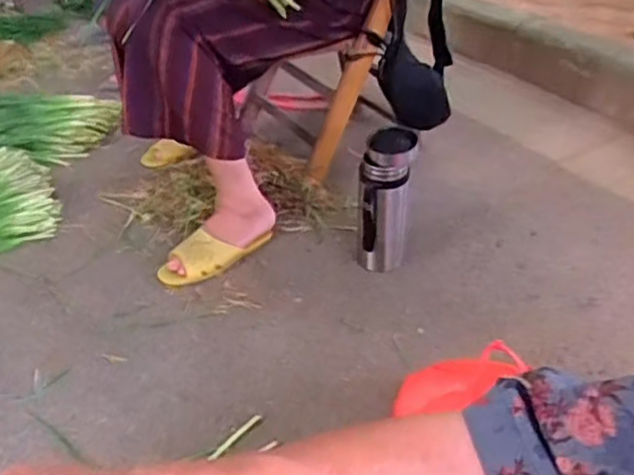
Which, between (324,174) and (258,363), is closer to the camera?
(258,363)

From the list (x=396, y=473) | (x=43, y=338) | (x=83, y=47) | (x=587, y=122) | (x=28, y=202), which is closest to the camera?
(x=396, y=473)

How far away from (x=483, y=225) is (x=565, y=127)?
32.2 centimetres

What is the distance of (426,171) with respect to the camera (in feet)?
4.32

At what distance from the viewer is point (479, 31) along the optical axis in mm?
1316

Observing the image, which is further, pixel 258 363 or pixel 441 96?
pixel 441 96

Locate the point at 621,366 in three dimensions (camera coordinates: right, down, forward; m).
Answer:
(0.451, 0.191, 0.975)

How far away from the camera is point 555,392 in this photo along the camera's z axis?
301 millimetres

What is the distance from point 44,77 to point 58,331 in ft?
3.28

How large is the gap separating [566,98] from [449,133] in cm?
24.0

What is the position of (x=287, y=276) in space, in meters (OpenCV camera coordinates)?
(-0.052, 0.068, 1.109)

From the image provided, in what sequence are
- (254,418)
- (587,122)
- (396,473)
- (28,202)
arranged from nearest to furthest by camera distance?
(396,473)
(254,418)
(28,202)
(587,122)

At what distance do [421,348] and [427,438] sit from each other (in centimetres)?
70.1

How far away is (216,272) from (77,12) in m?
1.29

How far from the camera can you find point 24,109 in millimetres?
1385

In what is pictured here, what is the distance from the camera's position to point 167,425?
88.5 cm

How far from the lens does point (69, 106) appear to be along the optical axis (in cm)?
140.1

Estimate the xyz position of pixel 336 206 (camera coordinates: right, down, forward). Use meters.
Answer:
(0.038, -0.061, 1.246)

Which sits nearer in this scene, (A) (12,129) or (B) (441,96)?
(B) (441,96)

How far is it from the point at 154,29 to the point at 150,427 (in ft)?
1.95

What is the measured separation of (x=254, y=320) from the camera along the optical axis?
103.6 centimetres

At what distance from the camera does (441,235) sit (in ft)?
3.85

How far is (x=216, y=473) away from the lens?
0.943ft
